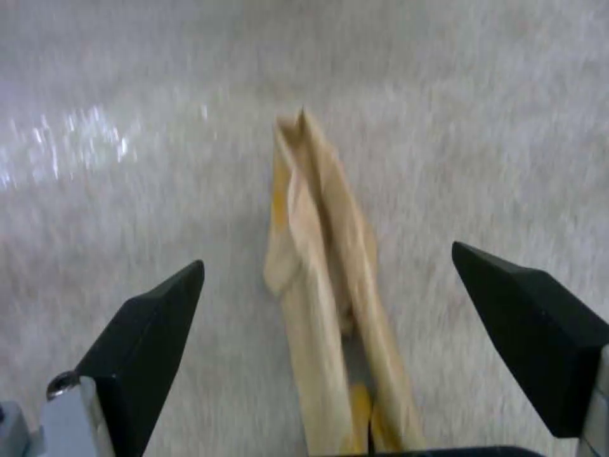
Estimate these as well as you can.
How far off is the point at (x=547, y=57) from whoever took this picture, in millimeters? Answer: Depth: 322 millimeters.
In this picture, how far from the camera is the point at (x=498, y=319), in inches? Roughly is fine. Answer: The point at (x=498, y=319) sits about 4 inches away.
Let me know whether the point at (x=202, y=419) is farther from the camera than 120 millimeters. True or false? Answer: true
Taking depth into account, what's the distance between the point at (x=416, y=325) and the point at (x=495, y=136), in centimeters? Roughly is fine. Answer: Around 16 centimeters.
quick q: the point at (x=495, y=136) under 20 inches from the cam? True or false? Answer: true
